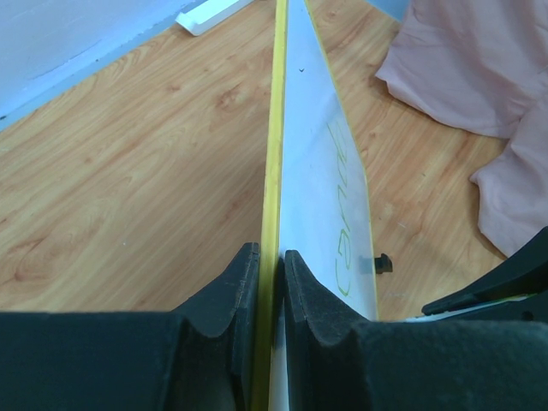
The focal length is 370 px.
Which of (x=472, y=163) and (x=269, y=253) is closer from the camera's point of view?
(x=269, y=253)

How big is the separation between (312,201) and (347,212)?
0.332 ft

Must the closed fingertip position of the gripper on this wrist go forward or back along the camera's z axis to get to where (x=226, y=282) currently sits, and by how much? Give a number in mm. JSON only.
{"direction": "back", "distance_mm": 47}

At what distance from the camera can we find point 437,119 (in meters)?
0.546

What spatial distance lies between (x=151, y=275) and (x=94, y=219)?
0.088 metres

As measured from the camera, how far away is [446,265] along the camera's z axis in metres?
0.445

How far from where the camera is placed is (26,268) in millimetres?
356

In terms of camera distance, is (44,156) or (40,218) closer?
(40,218)

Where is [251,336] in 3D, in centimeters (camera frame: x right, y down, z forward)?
(-0.6, 3.6, 10.2)

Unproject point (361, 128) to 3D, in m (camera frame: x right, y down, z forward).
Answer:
(0.123, -0.109, 0.522)

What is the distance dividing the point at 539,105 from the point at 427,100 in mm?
141

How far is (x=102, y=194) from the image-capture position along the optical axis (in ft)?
1.327

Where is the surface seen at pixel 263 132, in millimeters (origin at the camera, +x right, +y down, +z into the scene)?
(-14, -96, 486)

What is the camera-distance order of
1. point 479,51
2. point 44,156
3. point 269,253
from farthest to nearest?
point 479,51
point 44,156
point 269,253

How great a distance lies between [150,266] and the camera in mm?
379

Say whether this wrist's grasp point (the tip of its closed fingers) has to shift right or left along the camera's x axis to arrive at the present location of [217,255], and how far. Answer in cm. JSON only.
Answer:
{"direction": "left", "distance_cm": 5.9}

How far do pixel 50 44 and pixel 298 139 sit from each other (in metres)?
0.405

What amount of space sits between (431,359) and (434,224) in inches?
18.80

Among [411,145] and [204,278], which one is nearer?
[204,278]

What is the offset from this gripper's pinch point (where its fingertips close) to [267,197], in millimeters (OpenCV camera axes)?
(-1, -23, 1)

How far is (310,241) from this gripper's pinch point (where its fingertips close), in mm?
41

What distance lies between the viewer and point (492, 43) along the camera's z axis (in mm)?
498

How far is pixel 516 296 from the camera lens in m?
0.273

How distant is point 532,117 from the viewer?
0.498 meters

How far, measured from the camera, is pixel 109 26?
0.493 m

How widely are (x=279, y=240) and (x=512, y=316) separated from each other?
0.207 meters

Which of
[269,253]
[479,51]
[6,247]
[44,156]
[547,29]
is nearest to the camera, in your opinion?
[269,253]
